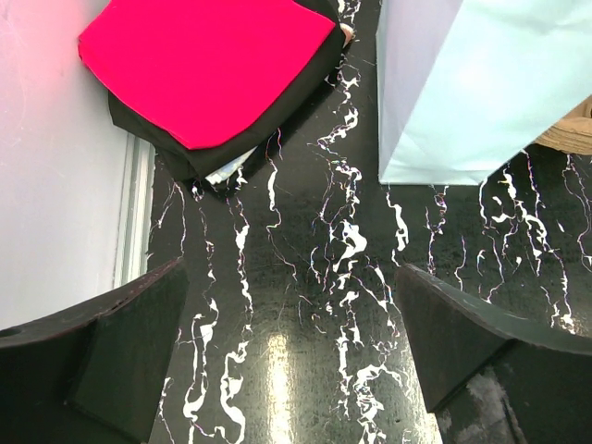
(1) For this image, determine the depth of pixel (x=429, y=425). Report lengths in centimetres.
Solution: roughly 34.5 cm
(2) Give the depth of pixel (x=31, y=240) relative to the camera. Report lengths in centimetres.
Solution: roughly 33.4 cm
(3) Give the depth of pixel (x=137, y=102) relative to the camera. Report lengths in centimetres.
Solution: roughly 40.9 cm
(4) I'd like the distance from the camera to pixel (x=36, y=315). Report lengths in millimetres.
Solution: roughly 333 mm
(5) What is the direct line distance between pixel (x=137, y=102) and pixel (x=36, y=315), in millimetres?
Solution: roughly 246 mm
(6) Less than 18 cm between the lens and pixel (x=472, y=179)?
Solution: no
